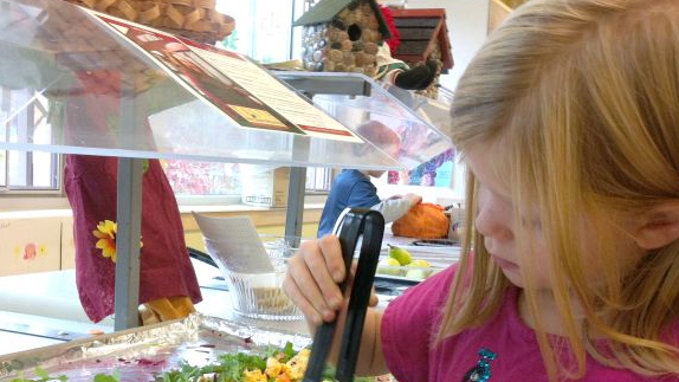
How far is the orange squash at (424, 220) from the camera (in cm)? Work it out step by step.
Edges: (392, 223), (450, 228)
True size: about 26.4 cm
Size in pixels = sqrt((450 - 392)^2 + (228 - 223)^2) = 58 px
Focal length: about 810 px
Depth = focal length * true size / size in pixels = 810 * 26.4 / 58 = 368.7 cm
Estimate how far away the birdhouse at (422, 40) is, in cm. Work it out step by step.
Edges: (441, 8), (441, 73)
True size: about 19.4 cm
Size in pixels = 73 - 8 = 65 px
Depth = focal length * true size / size in pixels = 810 * 19.4 / 65 = 241.8 cm
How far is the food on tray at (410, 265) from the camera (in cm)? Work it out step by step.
Edges: (387, 247), (434, 273)
True size: about 16.5 cm
Size in pixels = sqrt((434 - 387)^2 + (273 - 247)^2) = 54 px
Depth = focal length * true size / size in pixels = 810 * 16.5 / 54 = 247.5 cm
